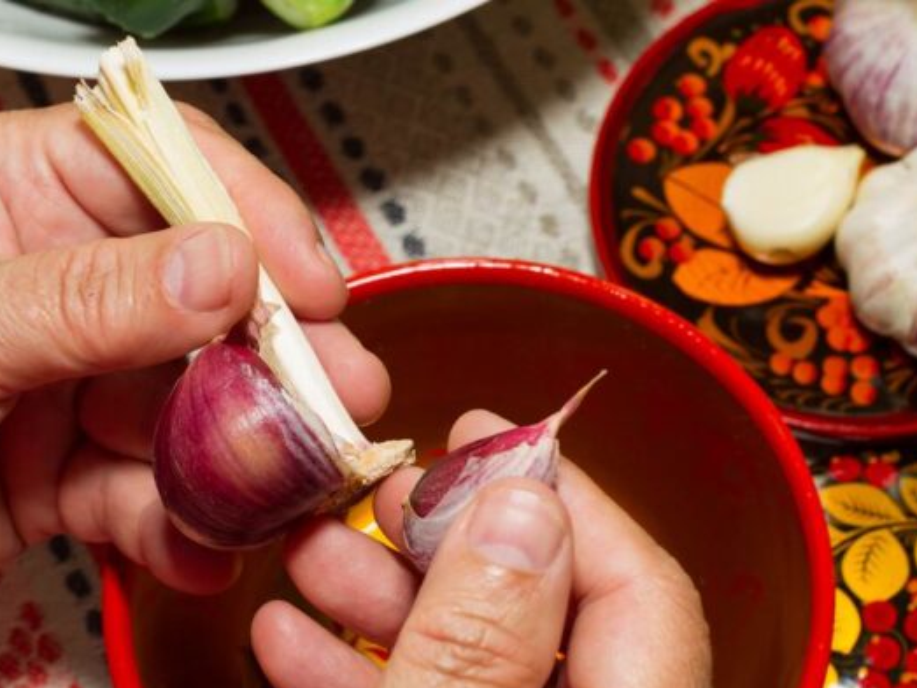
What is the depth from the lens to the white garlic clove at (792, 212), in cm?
56.1
